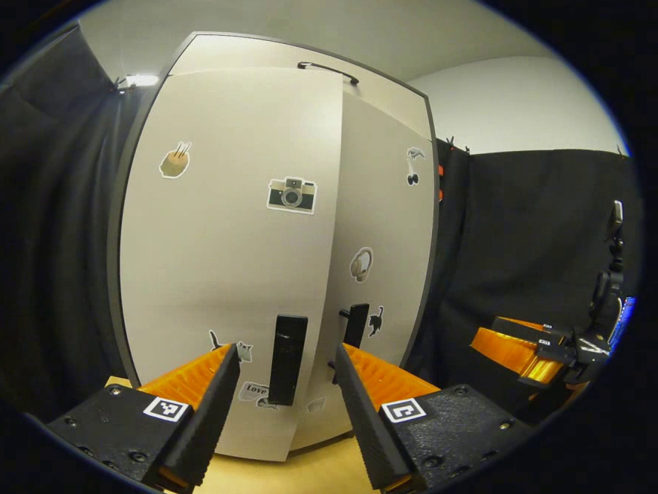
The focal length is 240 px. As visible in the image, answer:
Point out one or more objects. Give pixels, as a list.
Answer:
- white shoe cabinet [261, 53]

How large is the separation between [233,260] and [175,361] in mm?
162

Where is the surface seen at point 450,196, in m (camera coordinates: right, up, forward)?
(0.455, 0.205, 0.780)

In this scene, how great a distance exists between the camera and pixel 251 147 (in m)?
0.208

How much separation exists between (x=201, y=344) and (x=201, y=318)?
0.121 ft

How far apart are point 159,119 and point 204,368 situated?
0.281m

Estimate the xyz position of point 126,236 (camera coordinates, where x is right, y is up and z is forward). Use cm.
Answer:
(-21.0, 1.1, 18.1)

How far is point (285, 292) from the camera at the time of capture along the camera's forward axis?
0.226 meters

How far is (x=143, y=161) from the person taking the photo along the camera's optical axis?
0.179m

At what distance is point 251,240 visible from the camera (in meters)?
0.214

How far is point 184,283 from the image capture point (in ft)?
0.660

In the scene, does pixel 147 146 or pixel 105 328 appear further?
pixel 105 328

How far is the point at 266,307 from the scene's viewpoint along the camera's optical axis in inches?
8.74

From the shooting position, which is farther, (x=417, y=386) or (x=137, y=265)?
(x=137, y=265)

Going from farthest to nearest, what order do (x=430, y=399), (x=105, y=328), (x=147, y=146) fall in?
(x=105, y=328), (x=147, y=146), (x=430, y=399)

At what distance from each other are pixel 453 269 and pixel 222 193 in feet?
2.733

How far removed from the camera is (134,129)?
0.173 meters

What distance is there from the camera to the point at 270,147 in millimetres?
213
